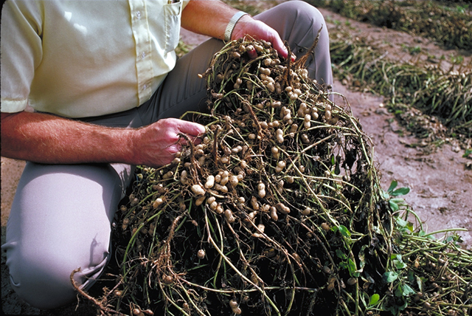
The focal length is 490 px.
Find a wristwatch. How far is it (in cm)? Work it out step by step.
Location: (232, 24)
Endpoints: (224, 39), (241, 11)
Size in pixels = sqrt((241 - 224)^2 + (39 - 11)^2) = 33 px
Actual size: about 6.3 cm
Distance = focal length * actual size / size in pixels = 490 * 6.3 / 33 = 93.5 cm
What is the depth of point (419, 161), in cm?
117.9
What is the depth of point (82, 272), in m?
0.72
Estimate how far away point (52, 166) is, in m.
0.78
